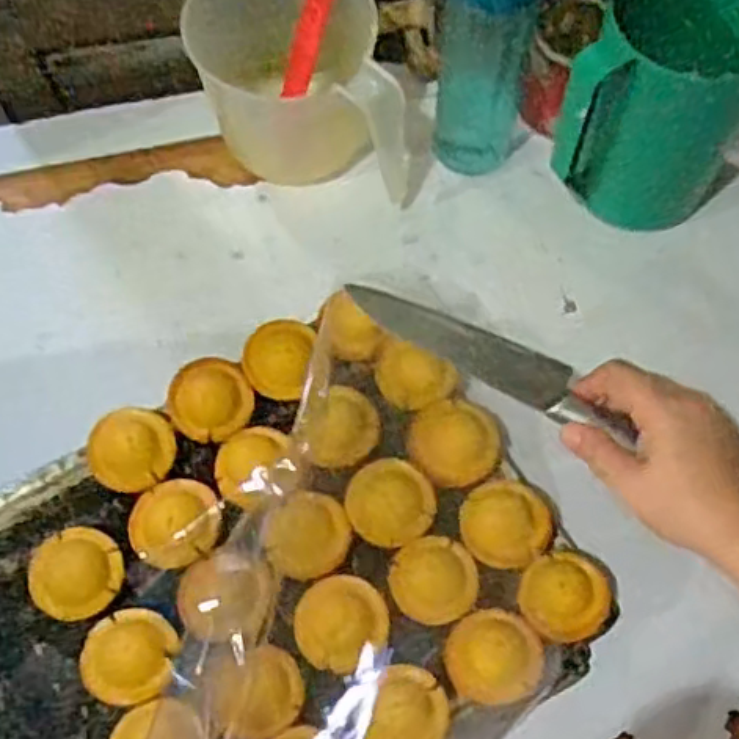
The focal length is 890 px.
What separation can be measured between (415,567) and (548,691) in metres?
0.125

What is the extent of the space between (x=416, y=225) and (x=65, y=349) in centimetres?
31.6

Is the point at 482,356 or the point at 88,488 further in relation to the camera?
the point at 88,488

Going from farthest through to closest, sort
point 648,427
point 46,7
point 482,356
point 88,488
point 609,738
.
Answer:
point 46,7 > point 88,488 > point 609,738 > point 482,356 > point 648,427

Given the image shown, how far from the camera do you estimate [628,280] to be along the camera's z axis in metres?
0.769

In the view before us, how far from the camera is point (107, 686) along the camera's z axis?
0.596 m

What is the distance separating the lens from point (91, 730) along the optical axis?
1.995 feet

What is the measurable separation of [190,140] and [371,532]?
40.9cm

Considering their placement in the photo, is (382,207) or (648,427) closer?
(648,427)

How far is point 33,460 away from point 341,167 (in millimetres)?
357

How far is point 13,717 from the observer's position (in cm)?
61.5

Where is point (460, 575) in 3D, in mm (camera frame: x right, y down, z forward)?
(64, 144, 618)

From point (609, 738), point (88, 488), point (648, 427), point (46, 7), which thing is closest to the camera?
point (648, 427)

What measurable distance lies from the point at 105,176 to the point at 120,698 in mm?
452

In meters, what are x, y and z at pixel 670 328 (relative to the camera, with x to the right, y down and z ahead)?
(0.255, -0.034, 0.748)

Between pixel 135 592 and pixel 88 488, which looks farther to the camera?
pixel 88 488

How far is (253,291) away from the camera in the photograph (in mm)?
766

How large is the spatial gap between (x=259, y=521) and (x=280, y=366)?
0.118 m

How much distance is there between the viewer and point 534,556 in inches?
24.23

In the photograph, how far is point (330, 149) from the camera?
0.781 meters

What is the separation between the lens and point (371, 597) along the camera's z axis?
0.615 m

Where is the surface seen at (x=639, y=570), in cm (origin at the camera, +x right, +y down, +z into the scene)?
(20.4, 15.2, 66.3)

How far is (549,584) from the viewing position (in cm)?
60.7
